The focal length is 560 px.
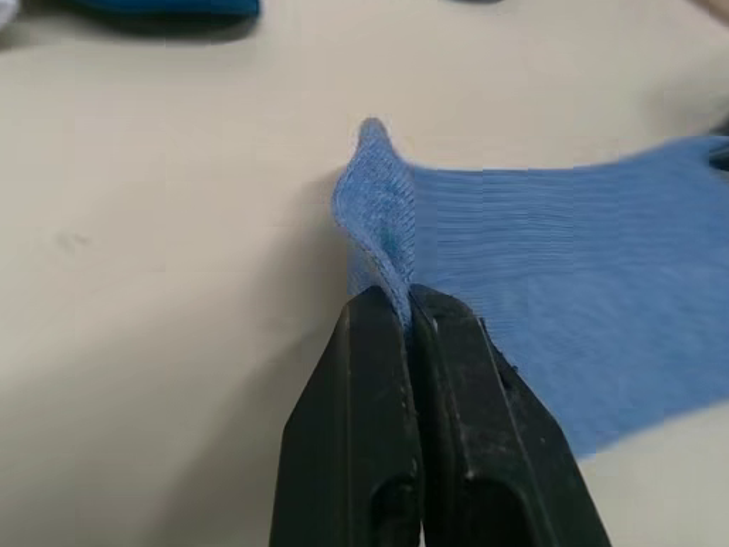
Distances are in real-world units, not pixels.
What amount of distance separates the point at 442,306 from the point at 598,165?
0.13m

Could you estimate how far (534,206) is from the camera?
159 millimetres

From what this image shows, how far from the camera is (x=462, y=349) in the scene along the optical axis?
0.07 metres

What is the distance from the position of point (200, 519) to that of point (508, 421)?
5.7cm

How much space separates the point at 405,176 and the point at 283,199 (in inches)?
1.22

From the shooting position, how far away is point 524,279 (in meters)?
0.14

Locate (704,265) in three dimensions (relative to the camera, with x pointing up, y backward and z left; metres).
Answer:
(0.002, -0.173, -0.103)

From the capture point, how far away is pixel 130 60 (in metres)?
0.14

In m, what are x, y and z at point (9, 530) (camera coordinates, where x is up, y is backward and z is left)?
(-0.038, -0.082, 0.052)

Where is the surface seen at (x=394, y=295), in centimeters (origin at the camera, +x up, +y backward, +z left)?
(-0.3, -8.9, -0.5)

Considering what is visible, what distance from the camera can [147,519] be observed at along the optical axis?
0.293 ft

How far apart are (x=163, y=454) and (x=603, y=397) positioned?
9.9 cm

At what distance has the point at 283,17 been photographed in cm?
18.1

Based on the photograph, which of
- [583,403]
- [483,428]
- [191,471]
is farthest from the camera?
[583,403]

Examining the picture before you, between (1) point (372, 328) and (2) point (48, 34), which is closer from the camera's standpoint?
(1) point (372, 328)

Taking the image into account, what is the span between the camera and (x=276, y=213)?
13.1 centimetres

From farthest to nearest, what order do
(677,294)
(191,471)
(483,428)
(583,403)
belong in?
(677,294) > (583,403) > (191,471) > (483,428)

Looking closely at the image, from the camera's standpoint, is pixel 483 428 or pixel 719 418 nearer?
pixel 483 428

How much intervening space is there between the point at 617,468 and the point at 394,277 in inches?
2.91

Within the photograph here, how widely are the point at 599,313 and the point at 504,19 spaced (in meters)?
0.16

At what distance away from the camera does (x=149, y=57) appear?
14.6 centimetres

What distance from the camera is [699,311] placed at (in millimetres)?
162
